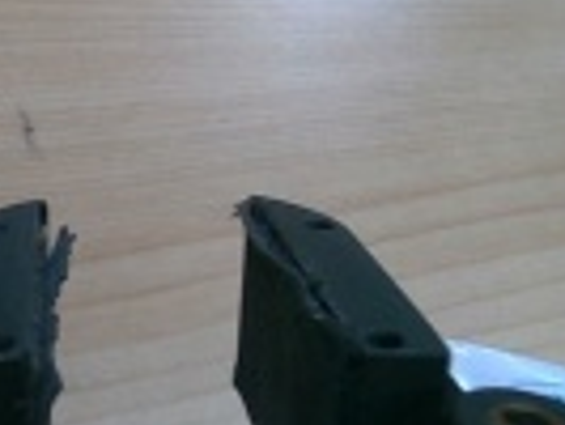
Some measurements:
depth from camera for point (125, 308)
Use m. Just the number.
0.199
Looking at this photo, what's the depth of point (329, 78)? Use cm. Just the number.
26.0
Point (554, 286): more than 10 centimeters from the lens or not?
Yep
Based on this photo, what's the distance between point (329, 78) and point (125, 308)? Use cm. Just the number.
9.5
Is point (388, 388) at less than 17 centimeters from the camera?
Yep
